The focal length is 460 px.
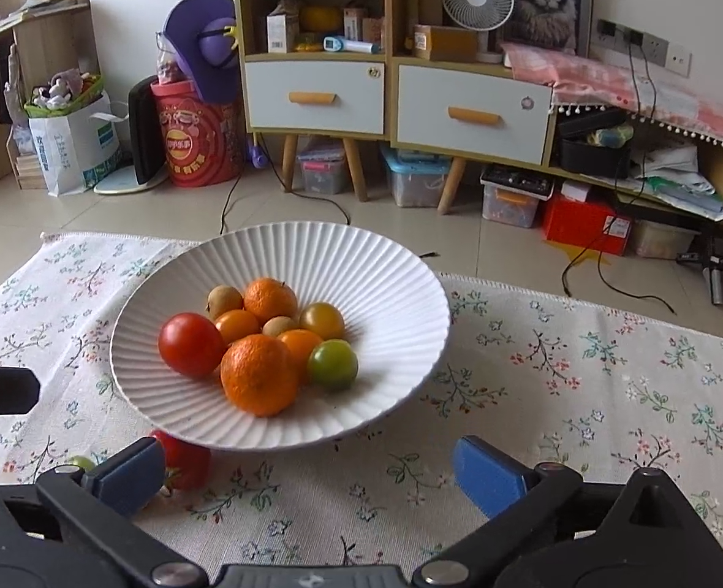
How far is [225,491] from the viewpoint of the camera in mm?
215

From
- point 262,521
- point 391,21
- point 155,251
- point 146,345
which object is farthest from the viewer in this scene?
point 391,21

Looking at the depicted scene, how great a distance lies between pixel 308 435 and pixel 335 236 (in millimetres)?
182

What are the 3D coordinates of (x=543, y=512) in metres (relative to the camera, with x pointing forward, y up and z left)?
(0.070, -0.038, -0.034)

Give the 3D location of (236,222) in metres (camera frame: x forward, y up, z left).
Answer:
(1.140, 0.187, 0.320)

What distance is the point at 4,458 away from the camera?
213mm

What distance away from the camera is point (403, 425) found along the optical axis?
0.26 m

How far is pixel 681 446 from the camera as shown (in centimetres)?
23.9

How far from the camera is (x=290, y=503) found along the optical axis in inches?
8.28

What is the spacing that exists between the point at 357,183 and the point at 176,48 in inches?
24.77

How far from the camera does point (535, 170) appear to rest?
1031 millimetres

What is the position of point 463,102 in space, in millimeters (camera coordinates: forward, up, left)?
(979, 444, -244)

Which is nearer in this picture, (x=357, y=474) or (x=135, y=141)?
(x=357, y=474)

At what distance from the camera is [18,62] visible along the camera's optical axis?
3.678ft

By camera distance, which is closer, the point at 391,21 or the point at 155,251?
the point at 155,251

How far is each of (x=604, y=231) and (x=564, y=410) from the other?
956 mm

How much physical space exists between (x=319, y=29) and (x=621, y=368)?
111.7 centimetres

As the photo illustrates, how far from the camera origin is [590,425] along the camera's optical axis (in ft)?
0.85

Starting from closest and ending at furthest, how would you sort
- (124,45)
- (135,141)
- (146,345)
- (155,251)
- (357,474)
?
1. (357,474)
2. (146,345)
3. (155,251)
4. (135,141)
5. (124,45)

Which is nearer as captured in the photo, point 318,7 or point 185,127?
point 318,7

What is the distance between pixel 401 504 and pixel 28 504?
18.9 cm

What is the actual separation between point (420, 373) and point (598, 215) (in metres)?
1.02

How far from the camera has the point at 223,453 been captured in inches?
9.29
